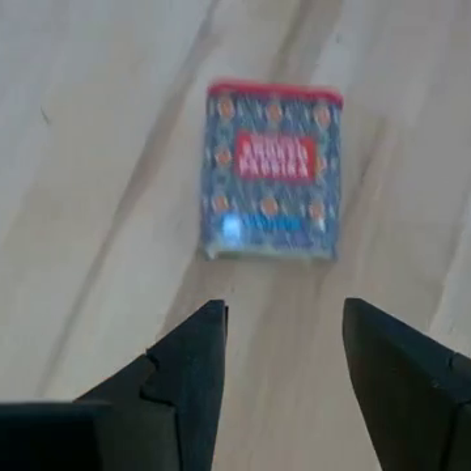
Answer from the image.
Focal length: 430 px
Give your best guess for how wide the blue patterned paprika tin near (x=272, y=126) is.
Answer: 2.5 inches.
